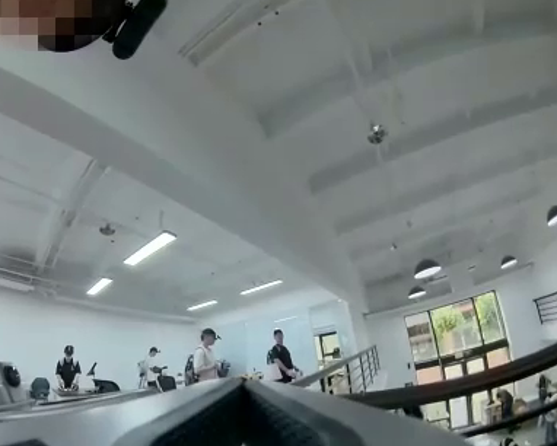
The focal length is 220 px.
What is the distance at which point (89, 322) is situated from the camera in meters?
3.967

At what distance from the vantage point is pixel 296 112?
8.297 ft

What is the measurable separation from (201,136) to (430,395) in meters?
1.848

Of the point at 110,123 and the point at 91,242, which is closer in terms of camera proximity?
the point at 110,123

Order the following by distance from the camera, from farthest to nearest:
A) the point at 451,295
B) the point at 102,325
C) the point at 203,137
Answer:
the point at 451,295 → the point at 102,325 → the point at 203,137

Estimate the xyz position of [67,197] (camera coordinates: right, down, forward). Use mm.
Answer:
(-2962, -535, 2398)

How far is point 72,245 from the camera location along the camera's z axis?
3.495 meters

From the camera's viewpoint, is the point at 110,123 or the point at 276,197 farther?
the point at 276,197

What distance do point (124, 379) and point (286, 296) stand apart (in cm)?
502.9

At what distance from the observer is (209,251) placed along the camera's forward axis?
193.32 inches

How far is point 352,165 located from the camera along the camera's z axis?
3.619m

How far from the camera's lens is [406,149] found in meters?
3.340

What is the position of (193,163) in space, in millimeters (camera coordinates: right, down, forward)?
(-475, -350, 1214)

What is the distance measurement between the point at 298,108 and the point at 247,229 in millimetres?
1687

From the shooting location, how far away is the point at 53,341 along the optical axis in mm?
3036

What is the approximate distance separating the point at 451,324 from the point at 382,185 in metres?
5.048

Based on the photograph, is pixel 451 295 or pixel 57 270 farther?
pixel 451 295

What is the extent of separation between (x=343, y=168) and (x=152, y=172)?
10.435ft

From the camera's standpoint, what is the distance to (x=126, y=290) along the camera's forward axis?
198.32 inches

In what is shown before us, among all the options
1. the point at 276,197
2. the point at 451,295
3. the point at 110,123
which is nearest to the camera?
the point at 110,123

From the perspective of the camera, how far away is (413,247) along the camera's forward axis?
19.308ft

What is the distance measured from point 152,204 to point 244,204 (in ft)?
8.219

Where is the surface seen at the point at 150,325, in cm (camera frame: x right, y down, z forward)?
(-372.5, 288.5, 527.2)
